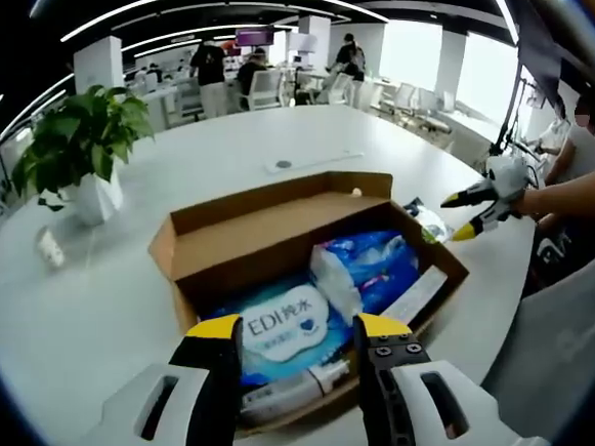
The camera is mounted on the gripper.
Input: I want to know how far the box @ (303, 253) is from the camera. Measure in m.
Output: Around 0.25 m.
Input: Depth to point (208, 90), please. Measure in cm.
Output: 216 cm.
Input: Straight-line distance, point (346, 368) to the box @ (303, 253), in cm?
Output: Best guess: 14 cm.
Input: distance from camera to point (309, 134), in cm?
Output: Close to 69 cm.
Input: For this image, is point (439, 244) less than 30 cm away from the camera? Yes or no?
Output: yes
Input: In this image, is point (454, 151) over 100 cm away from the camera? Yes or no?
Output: yes
